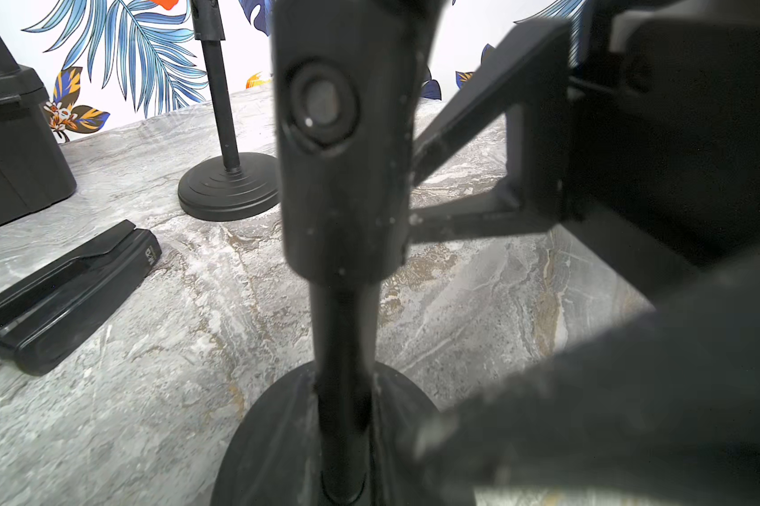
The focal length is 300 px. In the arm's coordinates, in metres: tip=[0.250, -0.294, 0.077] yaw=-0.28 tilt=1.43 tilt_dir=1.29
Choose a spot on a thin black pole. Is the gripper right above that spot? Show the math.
Thin black pole: at (212, 50)
Where the gripper would land: (347, 478)
Gap right in the image ≈ -0.116 m
Gap up in the image ≈ 0.243 m
Image right, in the arm's axes = (cos(yaw), sin(yaw)) = (cos(-0.28), sin(-0.28)) = (0.961, -0.276)
Image up, in the arm's axes = (-sin(yaw), cos(yaw)) = (0.276, 0.961)
Move = gap right · image right + gap up · image up = -0.116 · (0.961, -0.276) + 0.243 · (0.276, 0.961) = (-0.044, 0.266) m
Goal = tip + move = (0.250, -0.294) + (-0.044, 0.266) = (0.206, -0.028) m
Distance to move = √((-0.044)² + 0.266²) = 0.270 m
Lined up (within 0.02 m)? 0.270 ≥ 0.02, so no
